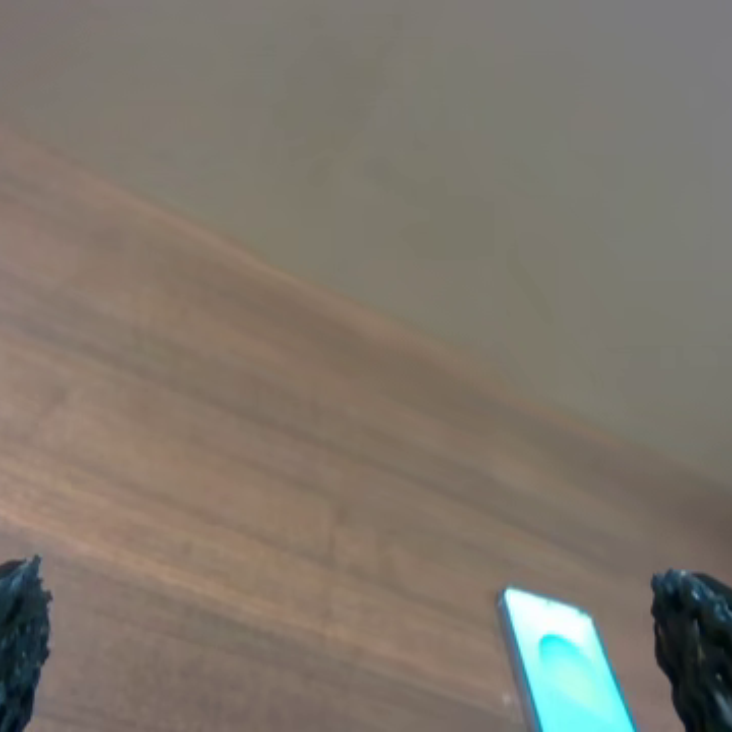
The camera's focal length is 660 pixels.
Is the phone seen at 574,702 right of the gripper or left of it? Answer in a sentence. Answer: To center on the phone seen at 574,702, the arm must translate right.
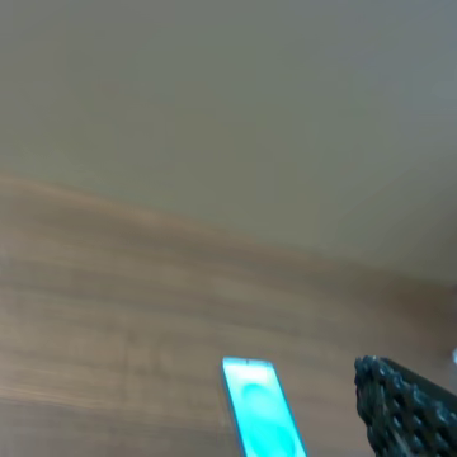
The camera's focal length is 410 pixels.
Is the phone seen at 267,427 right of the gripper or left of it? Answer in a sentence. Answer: To center on the phone seen at 267,427, the arm must translate right.
